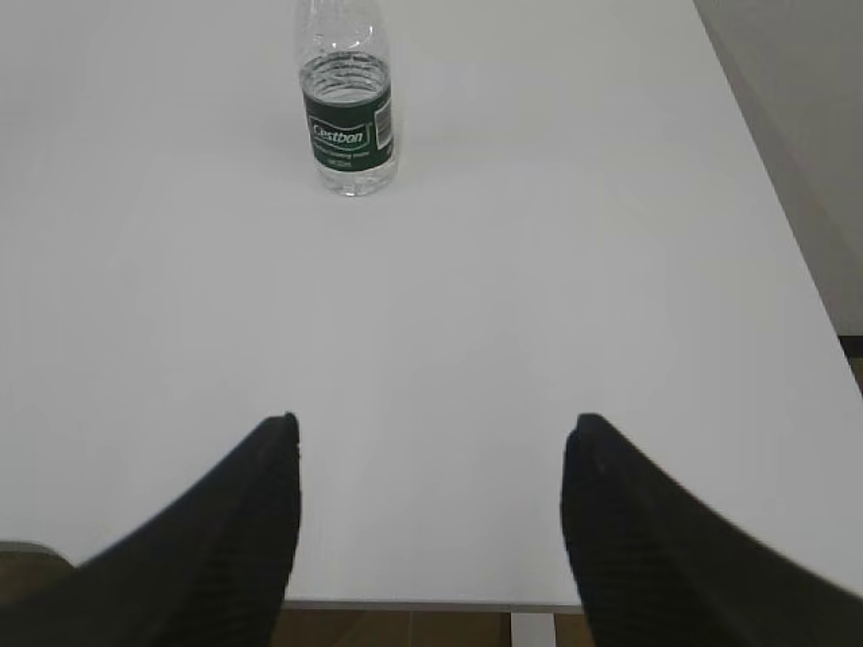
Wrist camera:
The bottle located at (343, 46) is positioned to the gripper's left.
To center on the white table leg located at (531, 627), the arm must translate right.
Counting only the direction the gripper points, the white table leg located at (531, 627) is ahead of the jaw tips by 12.5 centimetres.
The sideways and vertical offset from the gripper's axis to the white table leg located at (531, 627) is 5.2 centimetres to the right and 20.3 centimetres down.
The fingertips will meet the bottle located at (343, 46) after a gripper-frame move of 4.5 centimetres to the left, 4.6 centimetres up and 33.3 centimetres forward.
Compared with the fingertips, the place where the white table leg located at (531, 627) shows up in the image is lower.
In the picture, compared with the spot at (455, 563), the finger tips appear higher.
